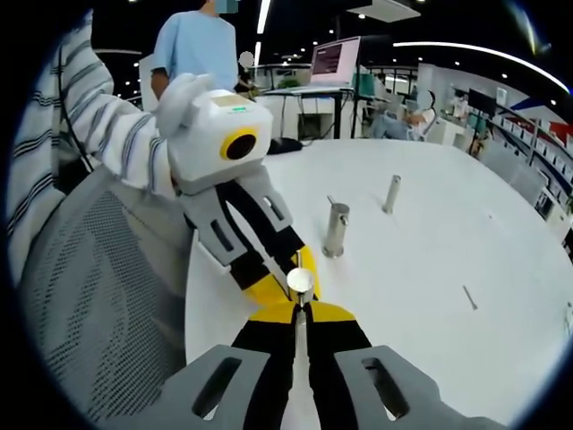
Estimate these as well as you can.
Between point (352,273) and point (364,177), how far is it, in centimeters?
~24.0 centimeters
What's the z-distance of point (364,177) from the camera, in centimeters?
~37.2 centimeters
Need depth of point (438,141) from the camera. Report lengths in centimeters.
~240.7 centimeters
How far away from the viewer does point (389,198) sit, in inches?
~10.5 inches
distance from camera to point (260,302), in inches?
~4.9 inches
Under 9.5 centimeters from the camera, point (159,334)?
no
